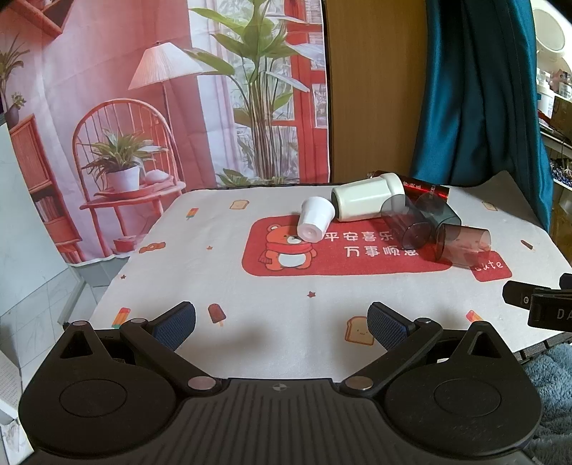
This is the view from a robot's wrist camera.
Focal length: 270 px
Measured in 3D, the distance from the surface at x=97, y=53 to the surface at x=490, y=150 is 1162 mm.
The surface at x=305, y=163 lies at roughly 841 mm from the camera.
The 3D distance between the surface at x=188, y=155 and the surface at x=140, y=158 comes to 163 mm.
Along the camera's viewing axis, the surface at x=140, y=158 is 753 mm out.
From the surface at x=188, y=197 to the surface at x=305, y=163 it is 389 mm.
